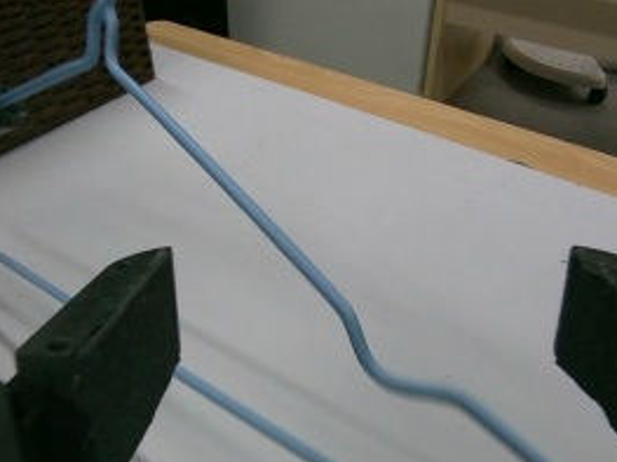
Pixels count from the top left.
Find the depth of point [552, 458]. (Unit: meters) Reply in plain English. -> Somewhere near 0.236 meters.
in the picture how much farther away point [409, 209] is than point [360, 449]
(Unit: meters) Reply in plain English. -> About 0.134 meters.
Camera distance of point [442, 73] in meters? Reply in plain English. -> It's 1.507 meters away.
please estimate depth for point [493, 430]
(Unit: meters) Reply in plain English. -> Close to 0.243 meters.
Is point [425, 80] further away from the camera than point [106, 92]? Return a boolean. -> True
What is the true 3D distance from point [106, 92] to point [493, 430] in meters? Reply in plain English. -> It comes to 0.447 meters.
